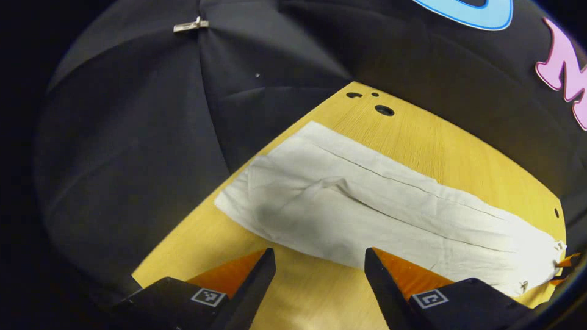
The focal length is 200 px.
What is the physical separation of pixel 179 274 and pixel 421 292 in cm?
21.4

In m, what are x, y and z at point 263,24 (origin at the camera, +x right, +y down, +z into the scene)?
(-0.109, -0.465, 0.427)

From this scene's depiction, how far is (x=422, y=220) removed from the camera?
0.664 ft

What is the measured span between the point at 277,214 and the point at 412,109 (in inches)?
20.23

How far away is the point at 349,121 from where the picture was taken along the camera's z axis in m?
0.387

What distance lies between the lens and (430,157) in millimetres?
316

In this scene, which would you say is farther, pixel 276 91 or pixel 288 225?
pixel 276 91

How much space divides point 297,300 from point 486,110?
2.061 ft

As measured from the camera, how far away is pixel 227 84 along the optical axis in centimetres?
52.1

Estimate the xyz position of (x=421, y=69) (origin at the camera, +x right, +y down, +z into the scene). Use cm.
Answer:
(32.7, -29.1, 37.4)

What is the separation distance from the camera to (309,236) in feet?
0.647

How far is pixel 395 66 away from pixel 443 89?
0.506 ft

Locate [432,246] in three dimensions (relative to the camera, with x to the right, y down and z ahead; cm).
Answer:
(16.4, 11.4, 17.2)

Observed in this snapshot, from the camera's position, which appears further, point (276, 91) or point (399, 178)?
point (276, 91)

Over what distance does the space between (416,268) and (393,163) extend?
0.234 meters

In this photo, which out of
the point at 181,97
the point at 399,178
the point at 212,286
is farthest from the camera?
the point at 181,97

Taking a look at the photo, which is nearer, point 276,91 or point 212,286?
point 212,286

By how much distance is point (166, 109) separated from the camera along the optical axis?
42.6cm

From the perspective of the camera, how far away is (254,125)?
61.1cm

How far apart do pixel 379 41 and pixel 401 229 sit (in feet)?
1.655

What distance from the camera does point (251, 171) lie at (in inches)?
10.01

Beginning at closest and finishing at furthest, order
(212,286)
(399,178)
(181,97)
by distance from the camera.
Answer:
(212,286) → (399,178) → (181,97)

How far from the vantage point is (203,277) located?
85 millimetres
